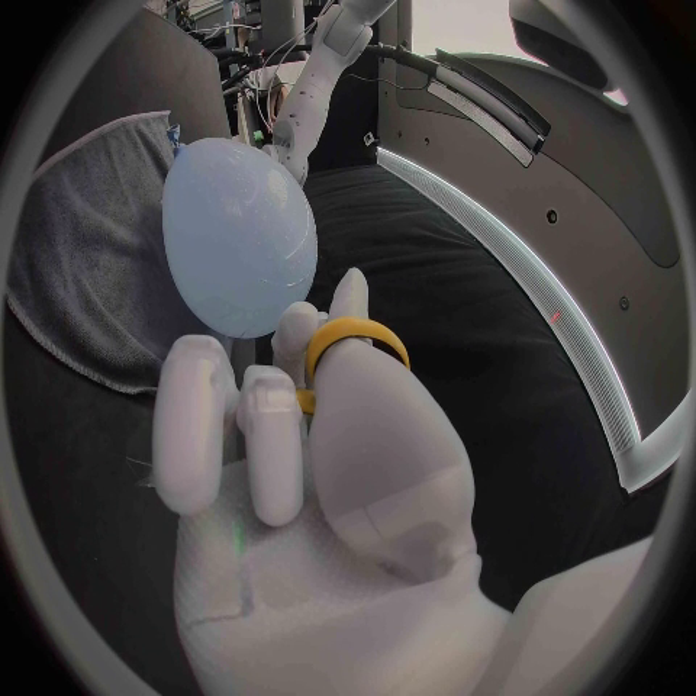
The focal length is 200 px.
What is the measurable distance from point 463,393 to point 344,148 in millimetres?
2968

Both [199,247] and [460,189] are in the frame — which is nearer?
[199,247]

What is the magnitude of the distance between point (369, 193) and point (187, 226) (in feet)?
7.031

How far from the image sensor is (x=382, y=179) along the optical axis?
84.26 inches

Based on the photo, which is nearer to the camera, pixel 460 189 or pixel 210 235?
pixel 210 235

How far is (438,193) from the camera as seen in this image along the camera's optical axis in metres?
1.670

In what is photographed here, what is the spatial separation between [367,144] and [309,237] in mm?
3171

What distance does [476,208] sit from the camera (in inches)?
52.14

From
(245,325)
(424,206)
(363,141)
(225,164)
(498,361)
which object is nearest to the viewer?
(225,164)

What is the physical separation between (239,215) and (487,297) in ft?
4.639

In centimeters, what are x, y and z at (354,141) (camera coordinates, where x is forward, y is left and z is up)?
(226.2, -16.2, 241.3)

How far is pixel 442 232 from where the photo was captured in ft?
4.839

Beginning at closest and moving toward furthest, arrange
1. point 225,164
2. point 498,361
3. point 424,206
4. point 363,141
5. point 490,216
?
point 225,164 → point 498,361 → point 490,216 → point 424,206 → point 363,141

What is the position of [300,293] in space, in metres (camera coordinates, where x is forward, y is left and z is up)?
(0.205, 0.046, 0.046)

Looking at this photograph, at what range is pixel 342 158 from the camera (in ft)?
7.824

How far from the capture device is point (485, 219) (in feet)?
4.201

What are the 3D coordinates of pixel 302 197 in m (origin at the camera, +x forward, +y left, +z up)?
(0.183, 0.044, 0.127)

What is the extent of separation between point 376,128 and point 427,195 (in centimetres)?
134.5

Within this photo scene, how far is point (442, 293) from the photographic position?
1.080 meters

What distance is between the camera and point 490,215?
1.212m

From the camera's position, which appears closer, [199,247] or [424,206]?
[199,247]

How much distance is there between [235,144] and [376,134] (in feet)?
10.575

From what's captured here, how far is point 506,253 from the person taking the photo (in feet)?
3.873
